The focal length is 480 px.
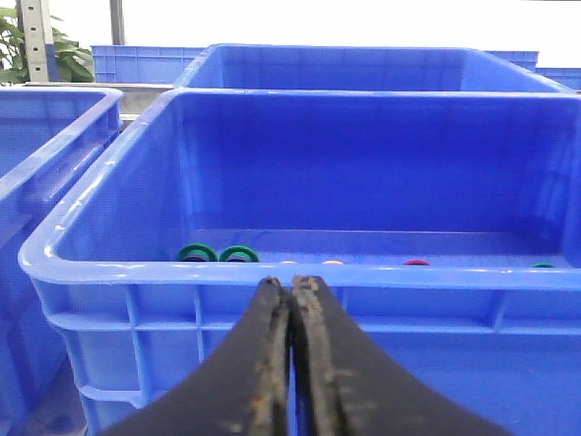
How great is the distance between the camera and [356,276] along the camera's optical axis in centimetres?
20.8

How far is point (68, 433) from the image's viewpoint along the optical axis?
304mm

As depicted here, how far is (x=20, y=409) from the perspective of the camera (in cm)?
30.1

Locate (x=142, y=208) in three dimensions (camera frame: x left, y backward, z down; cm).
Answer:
(11.0, -36.0, -0.7)

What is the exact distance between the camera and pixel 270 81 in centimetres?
78.8

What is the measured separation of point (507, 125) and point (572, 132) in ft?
0.21

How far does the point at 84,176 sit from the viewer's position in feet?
0.95

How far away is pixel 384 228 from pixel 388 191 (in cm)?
4.7

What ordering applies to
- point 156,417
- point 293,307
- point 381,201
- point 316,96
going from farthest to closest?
point 381,201, point 316,96, point 293,307, point 156,417

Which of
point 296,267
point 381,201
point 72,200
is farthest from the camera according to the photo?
point 381,201

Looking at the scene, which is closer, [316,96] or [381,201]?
[316,96]

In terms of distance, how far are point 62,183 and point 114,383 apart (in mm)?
153

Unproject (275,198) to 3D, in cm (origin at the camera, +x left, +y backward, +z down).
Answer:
(1.7, -52.8, -2.2)

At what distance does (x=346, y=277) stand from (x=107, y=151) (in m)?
0.20

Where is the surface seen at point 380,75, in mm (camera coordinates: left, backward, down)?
(-147, -785, -234)

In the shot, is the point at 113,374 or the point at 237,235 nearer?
the point at 113,374

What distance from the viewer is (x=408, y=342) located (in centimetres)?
22.7

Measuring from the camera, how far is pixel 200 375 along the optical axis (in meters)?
0.07

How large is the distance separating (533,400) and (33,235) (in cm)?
25.6

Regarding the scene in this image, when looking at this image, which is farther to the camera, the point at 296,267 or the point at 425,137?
the point at 425,137

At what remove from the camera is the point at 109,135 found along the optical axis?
43.5 centimetres

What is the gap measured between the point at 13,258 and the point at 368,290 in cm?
21.4

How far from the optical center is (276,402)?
0.07 m
